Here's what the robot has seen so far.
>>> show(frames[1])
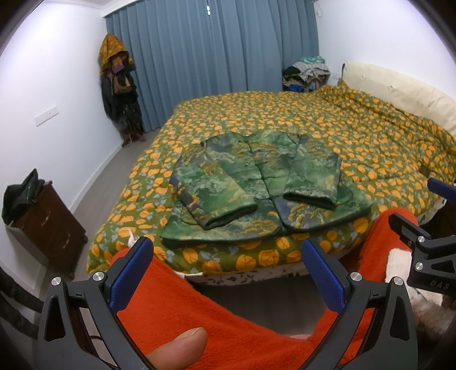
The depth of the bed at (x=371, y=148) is 66.6 cm.
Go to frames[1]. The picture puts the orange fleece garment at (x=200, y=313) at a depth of 23.3 cm.
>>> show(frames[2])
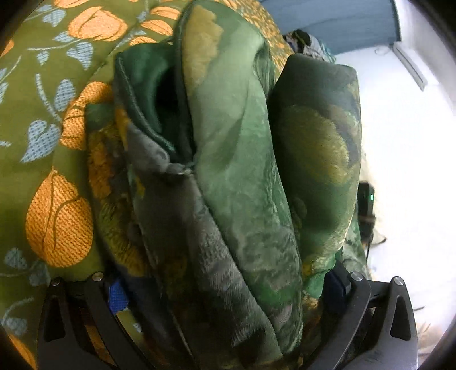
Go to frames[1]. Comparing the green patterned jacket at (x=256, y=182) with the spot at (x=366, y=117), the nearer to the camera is the green patterned jacket at (x=256, y=182).
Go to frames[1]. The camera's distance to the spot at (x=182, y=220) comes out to 42.0 cm.
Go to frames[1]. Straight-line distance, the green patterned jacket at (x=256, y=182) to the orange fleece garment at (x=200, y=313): 38.0 cm.
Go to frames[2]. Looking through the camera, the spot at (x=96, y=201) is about 6.7 cm away.
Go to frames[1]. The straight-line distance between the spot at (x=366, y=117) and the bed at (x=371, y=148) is 53.7 cm.
